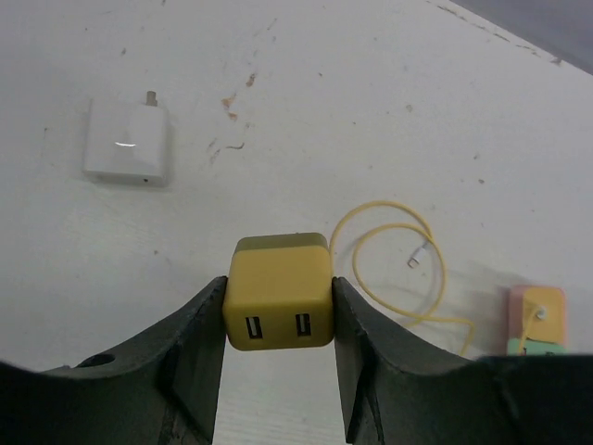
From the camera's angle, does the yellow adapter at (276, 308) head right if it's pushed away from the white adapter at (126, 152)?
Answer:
yes
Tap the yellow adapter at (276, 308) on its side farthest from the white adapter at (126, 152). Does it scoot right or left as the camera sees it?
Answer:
left
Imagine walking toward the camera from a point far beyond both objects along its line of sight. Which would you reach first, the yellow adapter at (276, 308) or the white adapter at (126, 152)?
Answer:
the white adapter
